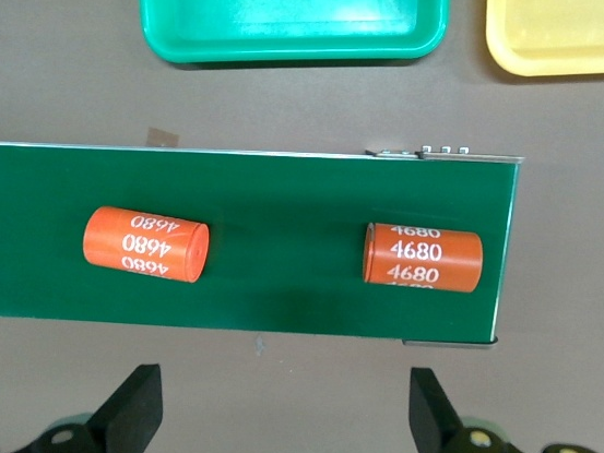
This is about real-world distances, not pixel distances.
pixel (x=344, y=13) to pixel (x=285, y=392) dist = 378 millimeters.
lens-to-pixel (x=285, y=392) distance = 455 millimeters.
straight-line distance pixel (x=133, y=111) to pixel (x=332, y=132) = 187 millimeters.
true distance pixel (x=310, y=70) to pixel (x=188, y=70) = 111 millimeters.
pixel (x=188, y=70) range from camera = 385 millimeters.
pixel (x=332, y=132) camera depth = 387 millimeters.
